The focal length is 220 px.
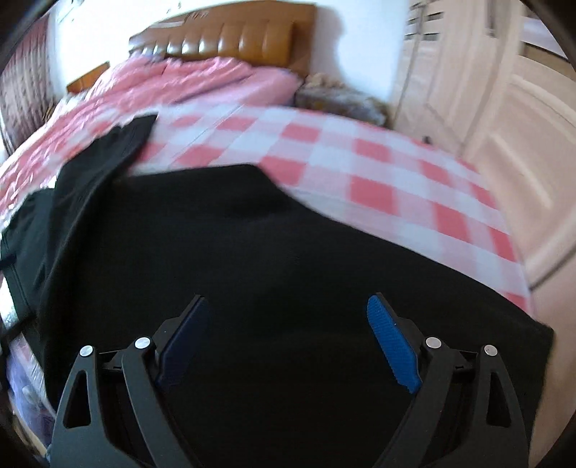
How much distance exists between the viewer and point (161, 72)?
945 millimetres

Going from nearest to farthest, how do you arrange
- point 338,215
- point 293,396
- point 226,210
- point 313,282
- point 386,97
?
1. point 293,396
2. point 313,282
3. point 226,210
4. point 338,215
5. point 386,97

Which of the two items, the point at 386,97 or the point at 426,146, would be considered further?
the point at 386,97

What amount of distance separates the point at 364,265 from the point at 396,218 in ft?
0.317

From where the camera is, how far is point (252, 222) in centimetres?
17.4

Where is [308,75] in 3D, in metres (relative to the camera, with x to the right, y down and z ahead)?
(0.125, -1.159, 1.263)

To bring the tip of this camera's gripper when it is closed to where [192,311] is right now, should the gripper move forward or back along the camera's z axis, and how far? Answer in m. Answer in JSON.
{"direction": "back", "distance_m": 0.039}

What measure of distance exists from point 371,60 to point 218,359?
171.8 cm

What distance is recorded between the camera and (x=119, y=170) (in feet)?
0.785

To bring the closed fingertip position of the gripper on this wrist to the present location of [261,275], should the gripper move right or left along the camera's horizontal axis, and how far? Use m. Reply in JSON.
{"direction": "left", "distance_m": 0.021}

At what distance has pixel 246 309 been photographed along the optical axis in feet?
0.445

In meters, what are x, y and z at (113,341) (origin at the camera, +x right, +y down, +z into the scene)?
(-0.134, 0.078, 0.114)

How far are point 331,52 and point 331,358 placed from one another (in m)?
1.698

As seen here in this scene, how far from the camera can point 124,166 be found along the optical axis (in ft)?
0.821

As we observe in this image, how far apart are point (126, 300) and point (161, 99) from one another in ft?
2.981

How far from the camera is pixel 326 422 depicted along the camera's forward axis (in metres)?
0.095

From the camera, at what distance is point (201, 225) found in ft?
0.565

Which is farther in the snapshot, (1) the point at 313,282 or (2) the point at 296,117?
(2) the point at 296,117

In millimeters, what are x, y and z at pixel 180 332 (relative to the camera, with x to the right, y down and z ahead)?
(-44, 38, 76)

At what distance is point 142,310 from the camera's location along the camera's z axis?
13.0 centimetres

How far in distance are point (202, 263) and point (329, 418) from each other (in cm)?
13.5

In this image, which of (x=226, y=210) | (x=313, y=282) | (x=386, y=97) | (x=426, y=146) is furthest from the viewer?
(x=386, y=97)

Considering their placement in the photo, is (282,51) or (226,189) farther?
(282,51)

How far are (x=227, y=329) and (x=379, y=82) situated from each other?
170.8cm

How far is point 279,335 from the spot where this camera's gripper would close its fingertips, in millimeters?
26

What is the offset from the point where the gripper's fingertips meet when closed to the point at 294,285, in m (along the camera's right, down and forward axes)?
(0.001, -0.005, 0.017)

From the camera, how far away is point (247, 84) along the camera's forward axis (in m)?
0.883
